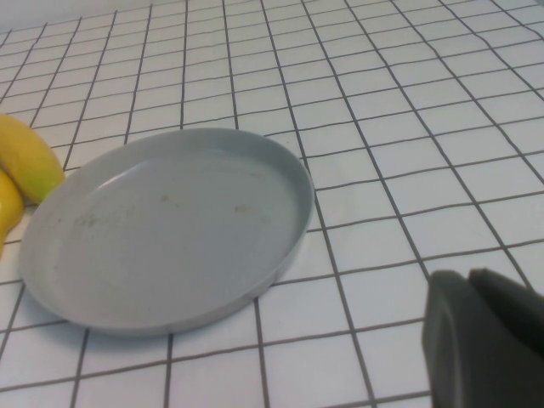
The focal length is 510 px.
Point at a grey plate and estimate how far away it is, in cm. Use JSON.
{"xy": [171, 221], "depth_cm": 35.4}
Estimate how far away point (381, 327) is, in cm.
26.9
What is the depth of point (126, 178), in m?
0.398
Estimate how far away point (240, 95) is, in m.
0.480
